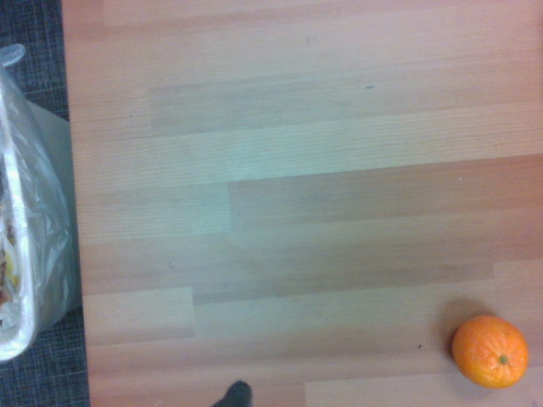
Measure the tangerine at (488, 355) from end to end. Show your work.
Actual size ~ 5.1 cm
Edges: (475, 382), (506, 321)
Size in the image = sqrt((506 - 475)**2 + (382 - 321)**2) = 68 px
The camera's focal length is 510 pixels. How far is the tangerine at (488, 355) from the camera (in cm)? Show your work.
Distance from the camera = focal length * actual size / size in the image = 510 * 5.1 / 68 = 38.2 cm
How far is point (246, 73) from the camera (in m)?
0.422
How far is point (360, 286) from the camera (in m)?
0.414
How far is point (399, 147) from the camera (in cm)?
41.8
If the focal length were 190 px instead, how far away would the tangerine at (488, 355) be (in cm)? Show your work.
Distance from the camera = focal length * actual size / size in the image = 190 * 5.1 / 68 = 14.2 cm
